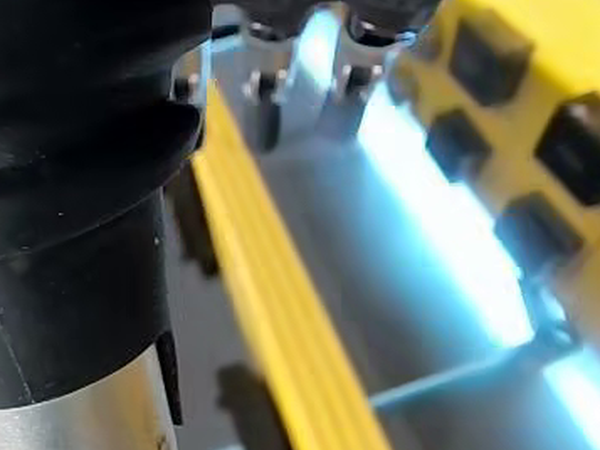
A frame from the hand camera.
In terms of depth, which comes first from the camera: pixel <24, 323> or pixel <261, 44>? pixel <24, 323>
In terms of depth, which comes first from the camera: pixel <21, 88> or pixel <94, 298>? pixel <21, 88>
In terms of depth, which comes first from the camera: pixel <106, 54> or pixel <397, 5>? pixel <106, 54>
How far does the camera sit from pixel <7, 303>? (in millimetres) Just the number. 64
